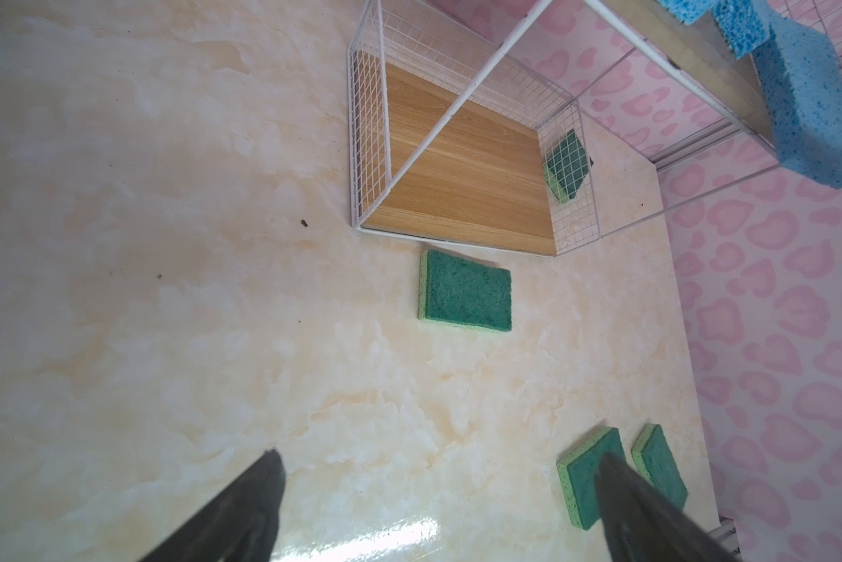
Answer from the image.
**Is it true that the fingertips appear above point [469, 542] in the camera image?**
yes

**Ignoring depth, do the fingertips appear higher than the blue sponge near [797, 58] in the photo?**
no

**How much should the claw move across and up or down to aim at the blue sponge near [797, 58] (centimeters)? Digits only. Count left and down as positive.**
[-25.5, -12.0]

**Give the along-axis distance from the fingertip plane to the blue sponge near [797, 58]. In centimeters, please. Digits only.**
20.9

